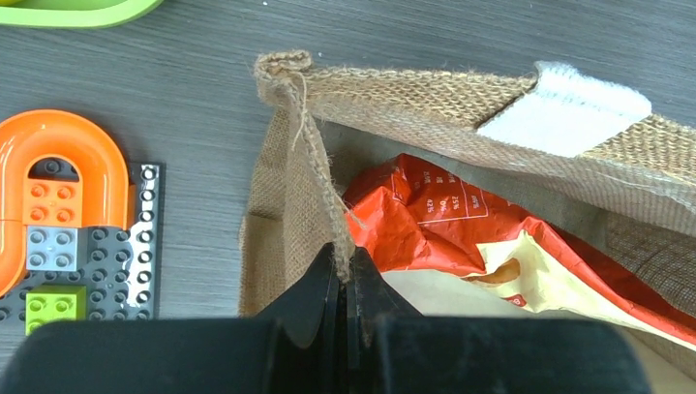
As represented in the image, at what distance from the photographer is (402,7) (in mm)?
344

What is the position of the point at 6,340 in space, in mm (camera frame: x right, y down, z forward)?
(-260, 109, 314)

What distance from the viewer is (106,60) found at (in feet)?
1.00

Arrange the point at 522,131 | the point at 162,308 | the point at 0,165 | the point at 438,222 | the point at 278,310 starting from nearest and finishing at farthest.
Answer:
the point at 278,310 → the point at 522,131 → the point at 438,222 → the point at 0,165 → the point at 162,308

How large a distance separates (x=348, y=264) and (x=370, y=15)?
27.9 cm

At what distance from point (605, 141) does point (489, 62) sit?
0.25 m

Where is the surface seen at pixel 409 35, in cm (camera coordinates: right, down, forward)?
(5.2, -13.4, 34.8)

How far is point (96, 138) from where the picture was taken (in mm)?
287

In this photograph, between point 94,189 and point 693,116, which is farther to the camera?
point 693,116

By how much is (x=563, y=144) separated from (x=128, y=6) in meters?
0.23

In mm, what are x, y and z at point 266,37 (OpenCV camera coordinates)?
(-63, -124, 326)

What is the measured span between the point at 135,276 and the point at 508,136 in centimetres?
29.5

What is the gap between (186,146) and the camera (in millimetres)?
324

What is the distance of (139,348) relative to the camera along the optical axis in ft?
0.11

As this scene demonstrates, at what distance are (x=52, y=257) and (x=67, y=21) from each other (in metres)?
0.16

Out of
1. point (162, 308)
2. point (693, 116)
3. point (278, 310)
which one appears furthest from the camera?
point (693, 116)

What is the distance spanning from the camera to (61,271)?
12.08 inches

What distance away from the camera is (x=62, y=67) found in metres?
0.30

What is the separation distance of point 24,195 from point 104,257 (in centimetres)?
6.7

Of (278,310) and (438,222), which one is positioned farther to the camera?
(438,222)

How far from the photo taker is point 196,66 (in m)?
0.32

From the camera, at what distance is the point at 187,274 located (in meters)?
0.34

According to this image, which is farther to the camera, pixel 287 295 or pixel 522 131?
pixel 522 131
